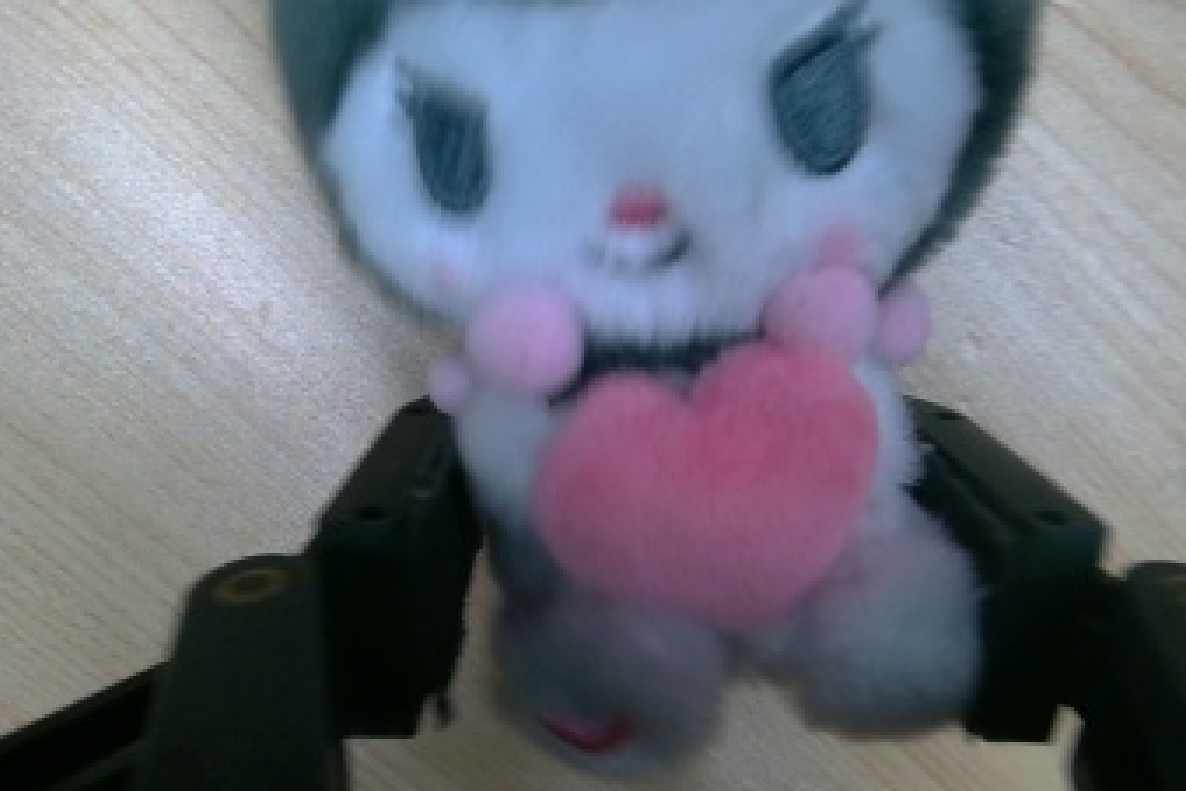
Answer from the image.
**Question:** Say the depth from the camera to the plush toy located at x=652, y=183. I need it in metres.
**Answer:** That's 0.07 m.

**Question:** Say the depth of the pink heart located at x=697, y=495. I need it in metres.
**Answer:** That's 0.07 m.

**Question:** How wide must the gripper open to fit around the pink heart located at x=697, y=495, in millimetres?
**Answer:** My estimate is 28 mm.

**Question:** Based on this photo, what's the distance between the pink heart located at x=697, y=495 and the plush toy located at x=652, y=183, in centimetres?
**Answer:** I get 3 cm.

